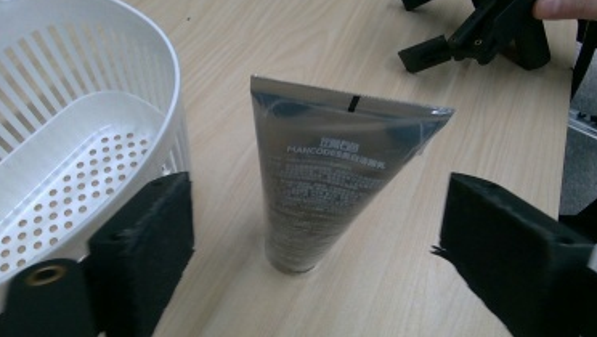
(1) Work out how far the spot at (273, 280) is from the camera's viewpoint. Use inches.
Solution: 8.4 inches
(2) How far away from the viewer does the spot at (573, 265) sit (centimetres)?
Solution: 6.5 centimetres
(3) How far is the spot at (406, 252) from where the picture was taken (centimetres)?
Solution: 23.6 centimetres
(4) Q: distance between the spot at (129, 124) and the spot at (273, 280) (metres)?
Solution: 0.151 metres
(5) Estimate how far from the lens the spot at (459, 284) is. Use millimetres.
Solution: 231 millimetres
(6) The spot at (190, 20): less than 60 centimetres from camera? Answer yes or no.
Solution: yes
